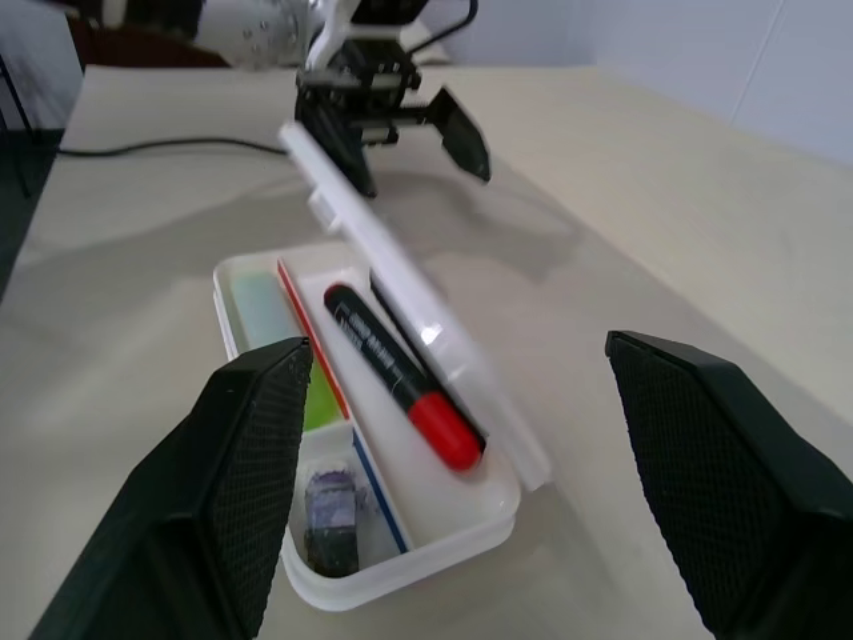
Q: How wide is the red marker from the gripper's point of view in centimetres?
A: About 1.5 cm.
